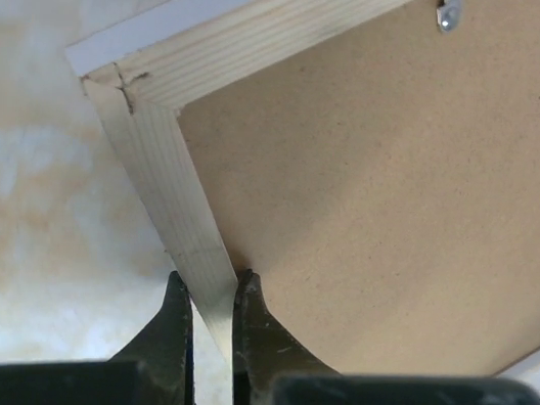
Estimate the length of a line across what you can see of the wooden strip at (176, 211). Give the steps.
True size ≈ 1.7 cm
Edge pixels: (154, 224), (205, 197)
Apparent size = √((205 - 154)² + (224 - 197)²) = 58 px
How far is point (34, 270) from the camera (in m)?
0.128
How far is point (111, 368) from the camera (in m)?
0.038
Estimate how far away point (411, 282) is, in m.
0.194
